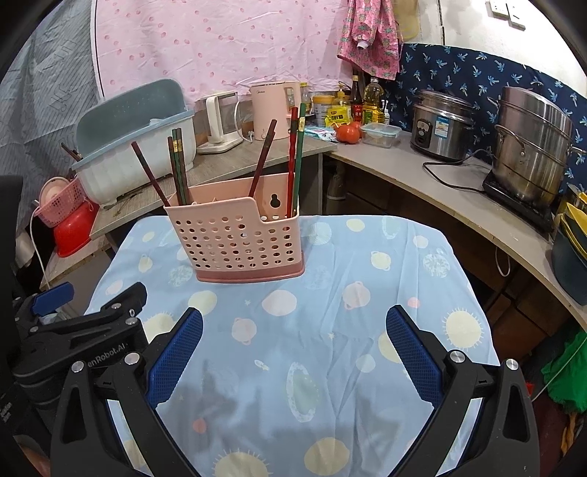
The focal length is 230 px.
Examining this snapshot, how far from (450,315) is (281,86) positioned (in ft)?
2.753

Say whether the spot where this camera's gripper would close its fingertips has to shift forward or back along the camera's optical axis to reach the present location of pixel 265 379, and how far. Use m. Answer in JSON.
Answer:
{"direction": "forward", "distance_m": 0.106}

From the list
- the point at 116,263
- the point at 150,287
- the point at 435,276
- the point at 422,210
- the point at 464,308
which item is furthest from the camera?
the point at 422,210

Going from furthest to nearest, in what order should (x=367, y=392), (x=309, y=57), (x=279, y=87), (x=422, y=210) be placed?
(x=309, y=57)
(x=279, y=87)
(x=422, y=210)
(x=367, y=392)

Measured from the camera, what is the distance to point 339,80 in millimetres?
946

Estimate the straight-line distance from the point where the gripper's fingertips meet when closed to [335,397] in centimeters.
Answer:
16.1

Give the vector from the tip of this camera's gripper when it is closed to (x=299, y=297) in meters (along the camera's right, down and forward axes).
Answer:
(0.006, 0.036, 0.195)

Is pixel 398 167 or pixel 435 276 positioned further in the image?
pixel 398 167

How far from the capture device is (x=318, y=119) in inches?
35.71

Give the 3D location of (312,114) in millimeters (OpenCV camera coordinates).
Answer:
(79, -608, 920)

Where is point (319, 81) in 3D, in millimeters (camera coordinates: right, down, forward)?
(126, -851, 940)

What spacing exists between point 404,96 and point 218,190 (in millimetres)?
1156

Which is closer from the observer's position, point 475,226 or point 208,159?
point 475,226

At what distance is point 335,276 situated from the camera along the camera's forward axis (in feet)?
1.138

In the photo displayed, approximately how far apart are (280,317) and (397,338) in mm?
225

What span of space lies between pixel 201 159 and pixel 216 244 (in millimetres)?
529

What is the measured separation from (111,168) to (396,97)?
4.327 feet

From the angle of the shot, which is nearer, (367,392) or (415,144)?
(367,392)

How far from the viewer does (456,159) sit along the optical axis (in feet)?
2.147

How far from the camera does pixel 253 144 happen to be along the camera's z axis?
2.536ft

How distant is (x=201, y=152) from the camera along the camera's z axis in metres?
0.736

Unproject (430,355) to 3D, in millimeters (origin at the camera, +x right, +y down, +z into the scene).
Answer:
(49, 40, 66)

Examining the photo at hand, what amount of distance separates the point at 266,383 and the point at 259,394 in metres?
0.016

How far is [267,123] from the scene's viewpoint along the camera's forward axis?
2.484 feet

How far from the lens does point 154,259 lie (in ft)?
1.306

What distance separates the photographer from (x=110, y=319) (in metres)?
0.087

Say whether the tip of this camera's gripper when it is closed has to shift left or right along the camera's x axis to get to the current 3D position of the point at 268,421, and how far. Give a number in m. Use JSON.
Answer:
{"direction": "left", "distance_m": 0.031}
